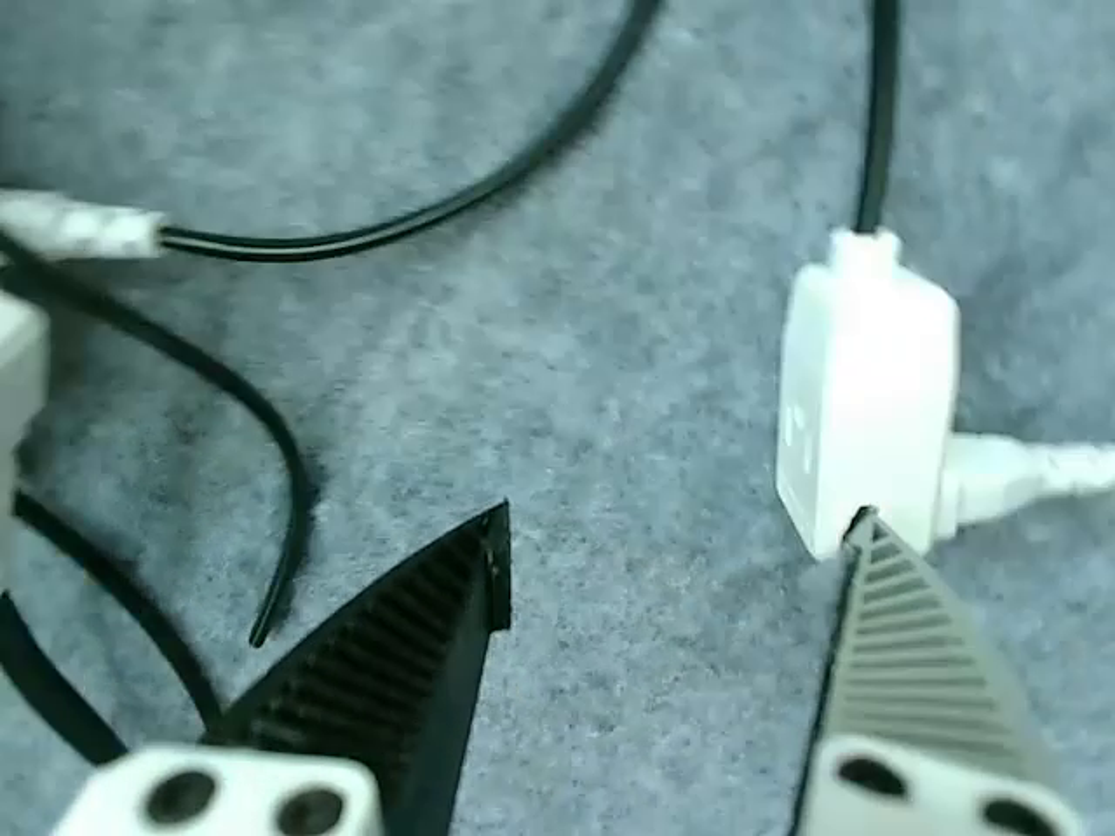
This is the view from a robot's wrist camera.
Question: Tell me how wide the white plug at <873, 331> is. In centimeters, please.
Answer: 2.9 cm

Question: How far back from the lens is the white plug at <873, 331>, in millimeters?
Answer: 121 mm

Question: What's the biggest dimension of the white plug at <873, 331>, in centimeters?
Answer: 4.4 cm

